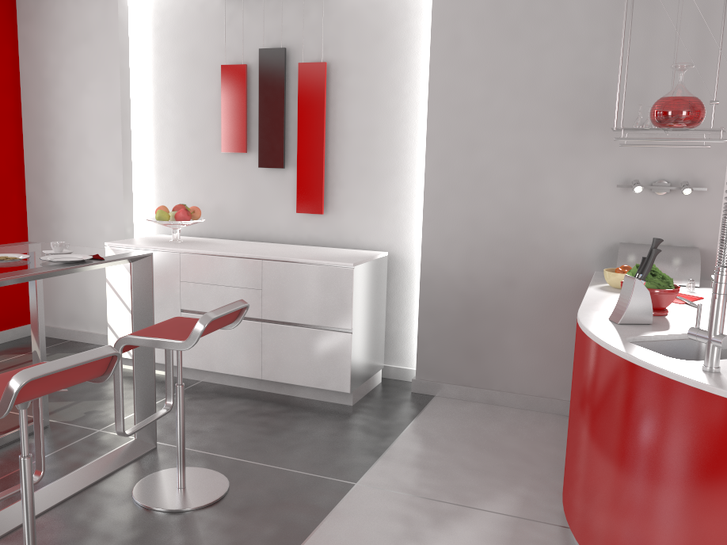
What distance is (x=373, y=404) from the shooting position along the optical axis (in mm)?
4291

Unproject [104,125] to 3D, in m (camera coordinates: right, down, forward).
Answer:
(-1.91, -1.08, 5.16)

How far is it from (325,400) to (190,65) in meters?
2.61

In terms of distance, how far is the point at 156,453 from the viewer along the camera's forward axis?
348 centimetres

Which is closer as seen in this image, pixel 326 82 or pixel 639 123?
pixel 639 123

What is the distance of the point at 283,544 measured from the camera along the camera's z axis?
2.69 m

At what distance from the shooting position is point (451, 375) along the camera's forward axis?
14.6ft

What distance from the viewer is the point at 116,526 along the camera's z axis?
2.78m

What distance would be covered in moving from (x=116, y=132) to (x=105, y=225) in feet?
2.29

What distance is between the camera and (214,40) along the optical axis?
16.3 ft

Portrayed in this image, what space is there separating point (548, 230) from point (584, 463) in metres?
1.84

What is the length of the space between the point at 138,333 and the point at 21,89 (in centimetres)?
347

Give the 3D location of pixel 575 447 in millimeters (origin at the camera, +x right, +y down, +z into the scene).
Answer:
(806, 667, 2674)

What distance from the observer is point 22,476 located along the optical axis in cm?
226

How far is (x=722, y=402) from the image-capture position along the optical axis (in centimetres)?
192

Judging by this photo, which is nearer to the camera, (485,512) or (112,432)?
(485,512)

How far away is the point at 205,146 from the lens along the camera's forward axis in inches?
201

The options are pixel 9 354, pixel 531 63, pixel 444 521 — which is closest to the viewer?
pixel 444 521

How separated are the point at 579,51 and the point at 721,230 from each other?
2.20 m

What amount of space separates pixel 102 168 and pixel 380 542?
3.68 m

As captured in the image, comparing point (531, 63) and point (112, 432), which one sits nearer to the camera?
point (112, 432)

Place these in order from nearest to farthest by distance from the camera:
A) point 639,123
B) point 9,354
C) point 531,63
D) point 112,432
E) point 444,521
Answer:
point 444,521
point 639,123
point 112,432
point 531,63
point 9,354

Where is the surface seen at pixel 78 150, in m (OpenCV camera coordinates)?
(-2.14, -0.91, 5.27)
